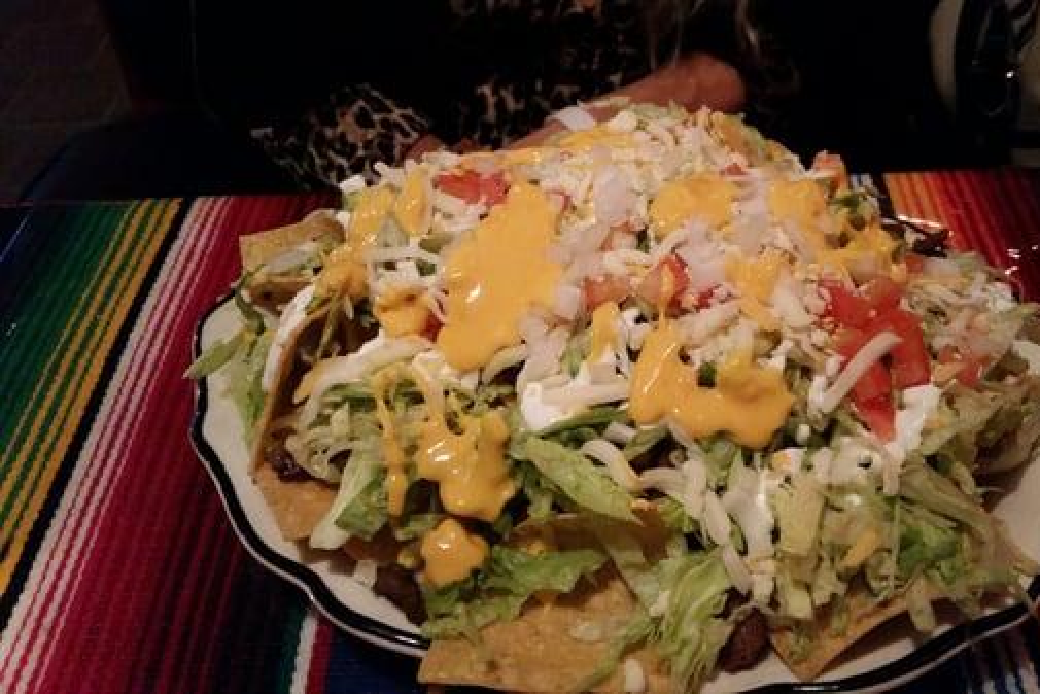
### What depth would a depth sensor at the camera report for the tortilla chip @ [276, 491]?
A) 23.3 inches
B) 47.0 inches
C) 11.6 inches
A) 23.3 inches

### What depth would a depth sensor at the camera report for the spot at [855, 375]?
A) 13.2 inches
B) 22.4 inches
B) 22.4 inches

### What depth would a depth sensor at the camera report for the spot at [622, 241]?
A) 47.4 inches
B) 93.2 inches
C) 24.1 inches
C) 24.1 inches

